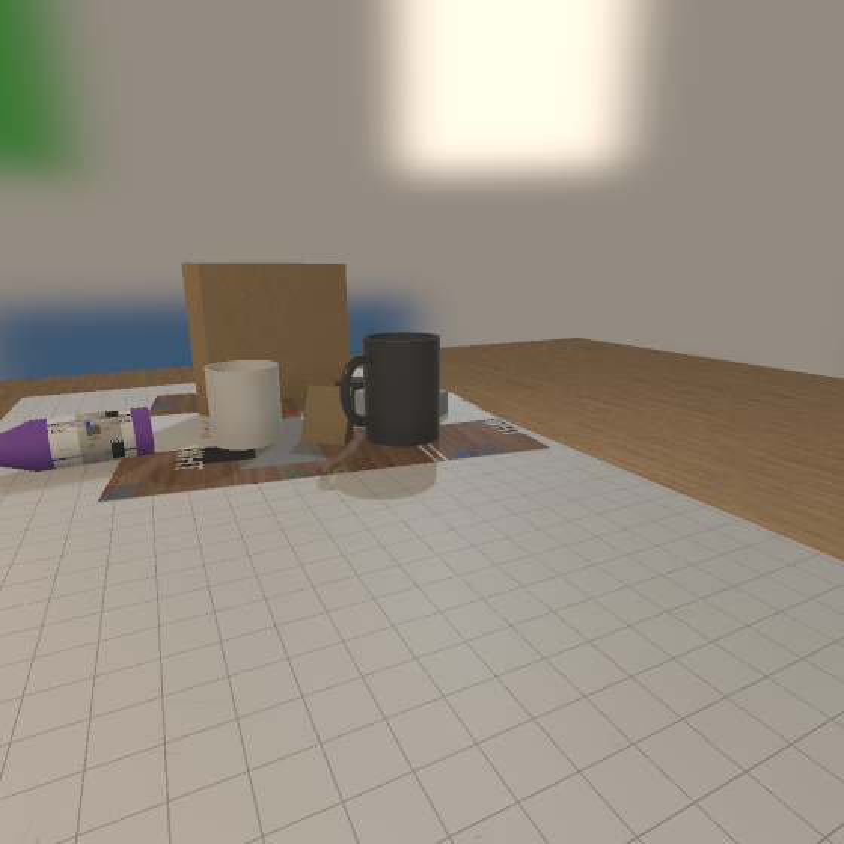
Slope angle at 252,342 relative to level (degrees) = 90
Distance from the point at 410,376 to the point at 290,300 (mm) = 278
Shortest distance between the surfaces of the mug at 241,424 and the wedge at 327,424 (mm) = 22
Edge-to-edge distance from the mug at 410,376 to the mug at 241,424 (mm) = 73
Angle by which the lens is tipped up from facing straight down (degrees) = 74
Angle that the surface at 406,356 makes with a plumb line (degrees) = 0
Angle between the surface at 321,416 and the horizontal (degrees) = 65
